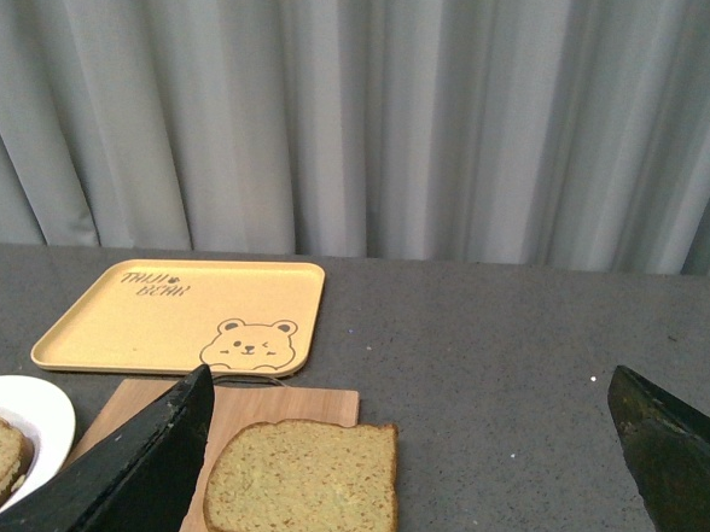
From the lens, the spot at (256, 299) is about 24.7 inches away.
By my estimate, the spot at (694, 80) is 23.5 inches from the camera.
The depth of the spot at (184, 208) is 28.7 inches.
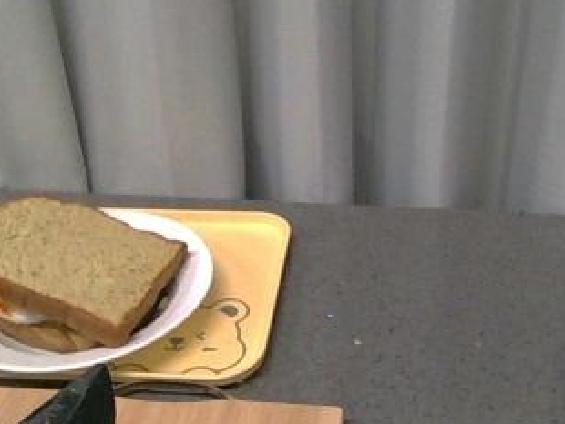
From the lens, the spot at (549, 199) is about 27.9 inches away.
By my estimate, the spot at (443, 119) is 26.5 inches from the camera.
The depth of the spot at (265, 326) is 21.8 inches.
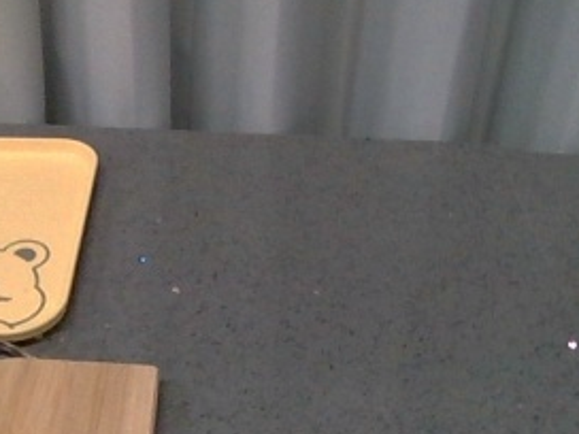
From the lens, the spot at (162, 411) is about 18.1 inches away.
By my estimate, the spot at (503, 320) is 21.7 inches from the camera.
The depth of the spot at (482, 226) is 25.1 inches.
